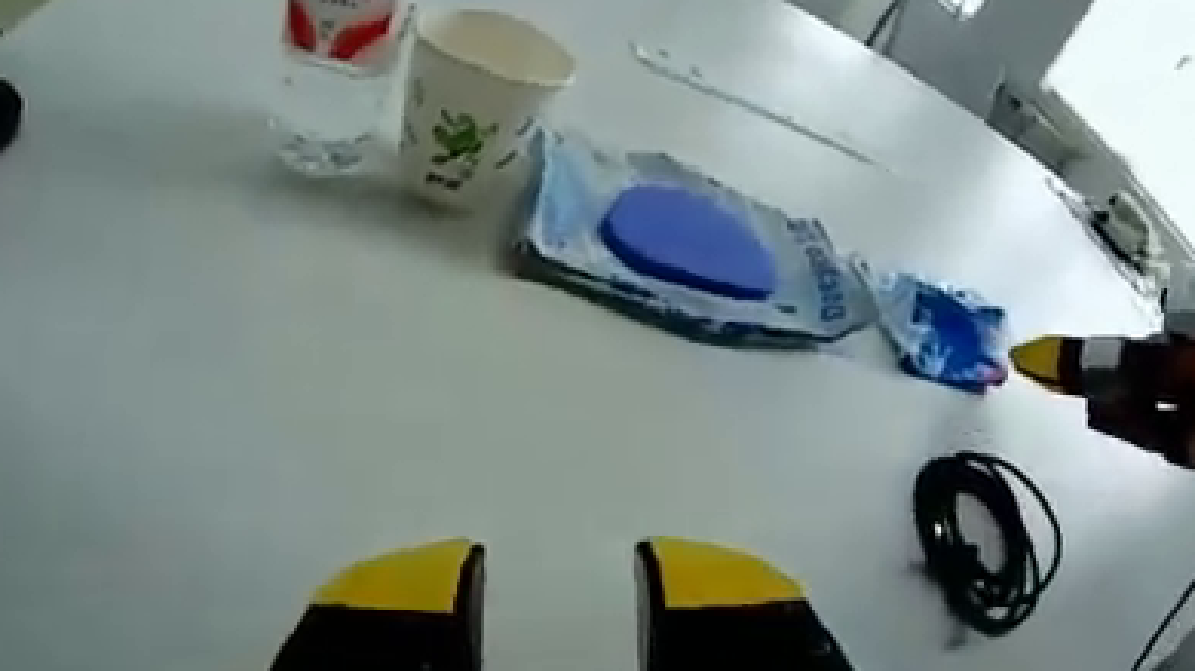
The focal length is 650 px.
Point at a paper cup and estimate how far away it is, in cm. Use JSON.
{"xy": [485, 75], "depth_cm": 24.9}
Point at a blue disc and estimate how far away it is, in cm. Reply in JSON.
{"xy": [669, 234], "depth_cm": 34.4}
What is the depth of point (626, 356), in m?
0.283
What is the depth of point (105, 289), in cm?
19.6
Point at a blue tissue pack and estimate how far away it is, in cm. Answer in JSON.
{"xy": [599, 203], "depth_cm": 34.2}
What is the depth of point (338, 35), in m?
0.235
